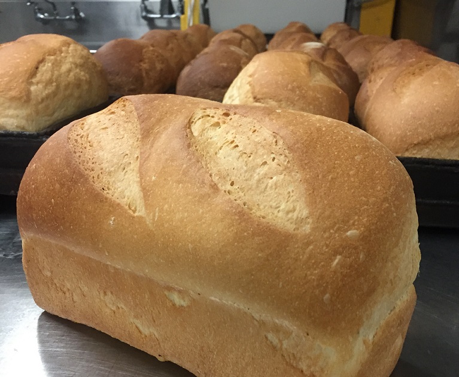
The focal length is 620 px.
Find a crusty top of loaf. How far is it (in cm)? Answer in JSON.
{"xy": [233, 208], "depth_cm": 32.2}
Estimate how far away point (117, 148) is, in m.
0.369
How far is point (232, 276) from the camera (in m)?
0.316
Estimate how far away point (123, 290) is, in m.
0.370
